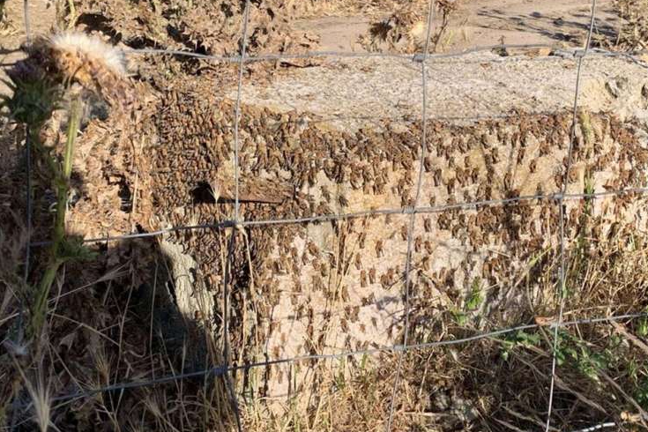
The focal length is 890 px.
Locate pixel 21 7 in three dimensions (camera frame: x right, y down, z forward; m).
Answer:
(-3.12, -2.15, 9.17)

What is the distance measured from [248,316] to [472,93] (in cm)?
130

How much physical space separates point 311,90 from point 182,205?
71cm

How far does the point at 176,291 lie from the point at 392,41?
204 cm

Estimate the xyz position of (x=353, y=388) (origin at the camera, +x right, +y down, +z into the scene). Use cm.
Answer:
(10, 57, 297)

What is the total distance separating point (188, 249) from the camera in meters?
3.01

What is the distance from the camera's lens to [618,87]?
12.0 ft

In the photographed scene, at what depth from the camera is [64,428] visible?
2.82m

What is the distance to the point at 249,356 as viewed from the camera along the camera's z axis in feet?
9.44

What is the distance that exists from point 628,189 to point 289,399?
151 cm

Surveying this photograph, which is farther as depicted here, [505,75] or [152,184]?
[505,75]

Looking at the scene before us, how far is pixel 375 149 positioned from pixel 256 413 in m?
0.94

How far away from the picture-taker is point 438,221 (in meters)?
3.11

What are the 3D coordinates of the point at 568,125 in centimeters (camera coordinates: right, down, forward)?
(89, -33, 325)

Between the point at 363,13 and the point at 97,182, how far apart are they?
7320 mm

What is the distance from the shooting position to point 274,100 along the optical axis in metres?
3.17

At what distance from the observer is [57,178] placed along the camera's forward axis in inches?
74.3

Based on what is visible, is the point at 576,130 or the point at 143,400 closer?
the point at 143,400

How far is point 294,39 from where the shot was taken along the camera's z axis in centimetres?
354

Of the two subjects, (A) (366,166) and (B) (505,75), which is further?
(B) (505,75)

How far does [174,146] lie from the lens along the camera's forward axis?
3077 mm
